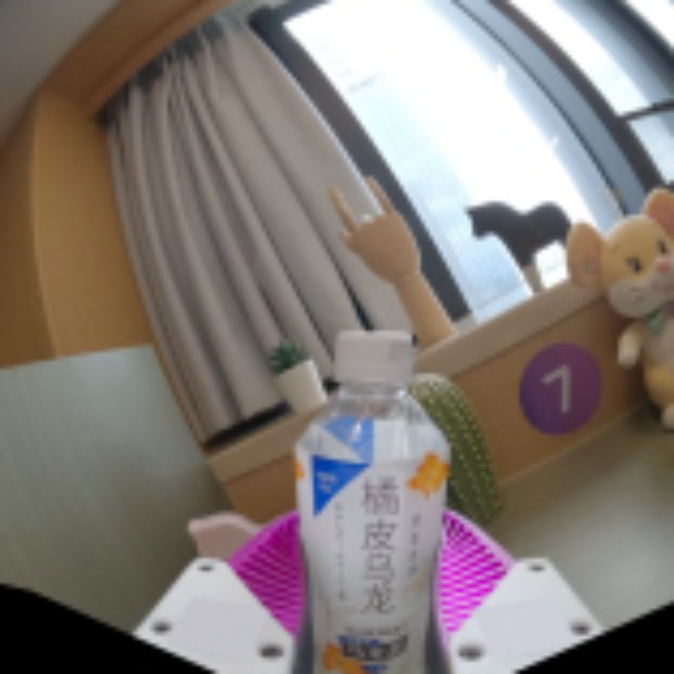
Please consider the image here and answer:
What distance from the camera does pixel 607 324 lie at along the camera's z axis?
0.381 m

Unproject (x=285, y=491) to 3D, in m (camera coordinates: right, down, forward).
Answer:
(-0.077, 0.219, 0.504)

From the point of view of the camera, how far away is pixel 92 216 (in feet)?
2.843

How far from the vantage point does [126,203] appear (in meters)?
0.978

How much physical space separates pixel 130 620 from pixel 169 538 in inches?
5.41

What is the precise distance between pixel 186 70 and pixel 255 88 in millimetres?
323

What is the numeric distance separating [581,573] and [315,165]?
88.8 cm

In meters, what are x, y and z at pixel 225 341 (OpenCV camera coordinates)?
(-0.232, 0.007, 0.756)

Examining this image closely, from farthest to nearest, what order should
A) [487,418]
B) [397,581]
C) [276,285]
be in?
[276,285], [487,418], [397,581]

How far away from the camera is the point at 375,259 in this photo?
0.548 metres

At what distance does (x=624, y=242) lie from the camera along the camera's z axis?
30.8cm

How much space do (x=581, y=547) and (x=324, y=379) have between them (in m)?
0.571

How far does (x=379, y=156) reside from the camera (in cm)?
93.3

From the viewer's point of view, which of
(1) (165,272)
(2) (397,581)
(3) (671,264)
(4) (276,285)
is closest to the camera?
(2) (397,581)

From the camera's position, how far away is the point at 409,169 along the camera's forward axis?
1028 mm

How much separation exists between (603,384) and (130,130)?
54.23 inches

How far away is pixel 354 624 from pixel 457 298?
34.40 inches

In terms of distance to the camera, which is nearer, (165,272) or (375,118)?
(165,272)

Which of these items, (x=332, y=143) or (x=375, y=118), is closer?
(x=332, y=143)

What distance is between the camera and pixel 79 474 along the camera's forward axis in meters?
0.319

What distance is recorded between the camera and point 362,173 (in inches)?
37.08

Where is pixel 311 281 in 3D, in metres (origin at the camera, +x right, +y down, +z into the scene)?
(-0.054, -0.115, 0.766)

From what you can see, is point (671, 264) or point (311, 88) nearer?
point (671, 264)
